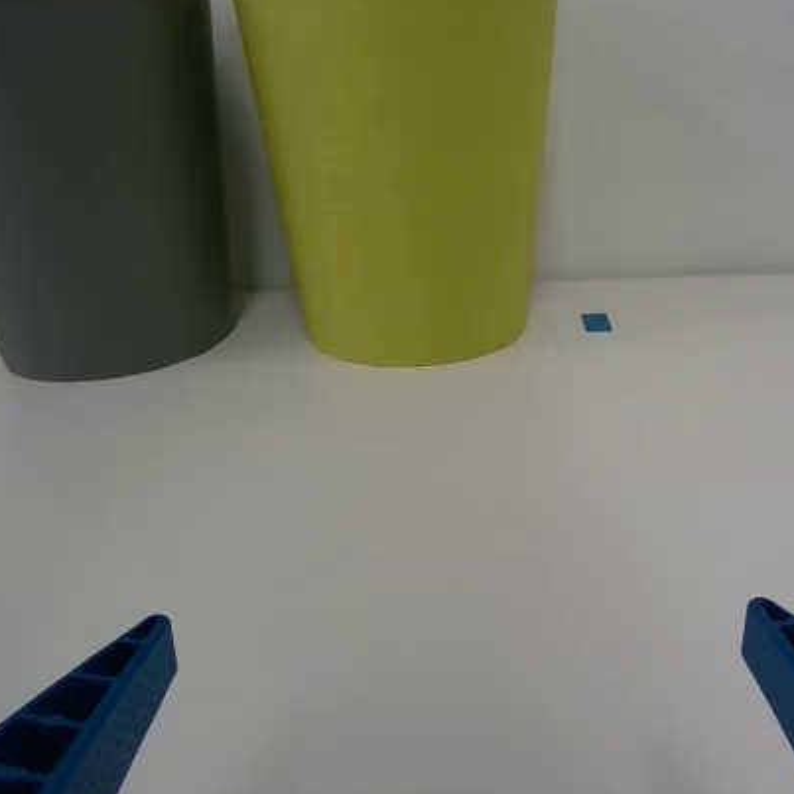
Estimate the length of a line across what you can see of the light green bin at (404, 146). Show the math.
Real size ≈ 17.2 cm
Edge pixels: (268, 161), (542, 161)
Apparent size = 542 - 268 = 274 px
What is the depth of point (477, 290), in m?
0.49
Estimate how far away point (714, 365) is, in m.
0.49
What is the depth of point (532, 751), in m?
0.23
